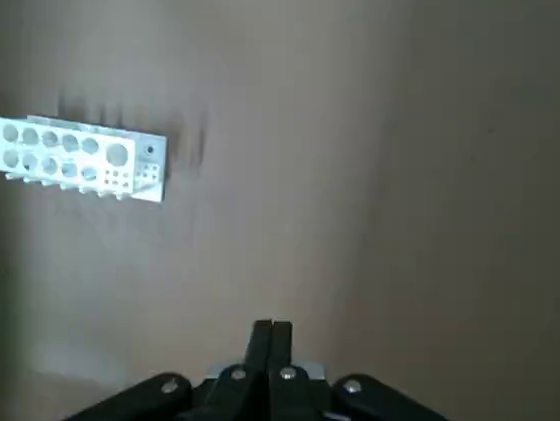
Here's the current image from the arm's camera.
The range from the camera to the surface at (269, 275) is 0.605 m.
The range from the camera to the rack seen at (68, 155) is 0.511 m.
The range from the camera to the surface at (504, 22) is 0.480 m.
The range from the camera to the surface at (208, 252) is 0.612 m.
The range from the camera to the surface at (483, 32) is 0.486 m.
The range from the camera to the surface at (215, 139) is 0.571 m.
